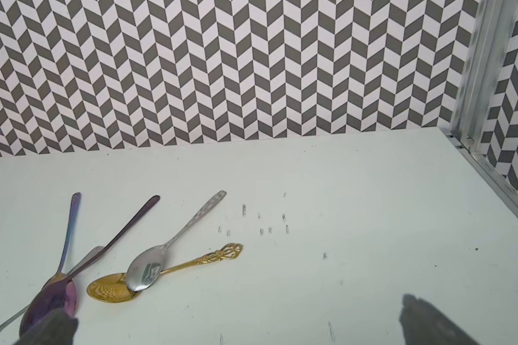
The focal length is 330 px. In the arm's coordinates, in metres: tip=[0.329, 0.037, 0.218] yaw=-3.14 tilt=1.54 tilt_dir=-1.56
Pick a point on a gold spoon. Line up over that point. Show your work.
Gold spoon: at (109, 287)
Where the gripper would land: below the image
Offset right in the image ≈ -0.137 m
Offset up in the image ≈ 0.172 m
Image right, in the arm's axes = (cos(yaw), sin(yaw)) = (cos(-3.14), sin(-3.14)) = (-1.000, -0.002)
Image up, in the arm's axes = (-sin(yaw), cos(yaw)) = (0.002, -1.000)
Move = offset right × image right + offset up × image up = -0.137 × (-1.000, -0.002) + 0.172 × (0.002, -1.000) = (0.137, -0.172) m
New position = tip + move = (0.329, 0.037) + (0.137, -0.172) = (0.466, -0.135) m
Length of the move = √(0.137² + (-0.172)²) = 0.220 m
Lined up before moving (within 0.02 m)? 0.220 ≥ 0.02, so no
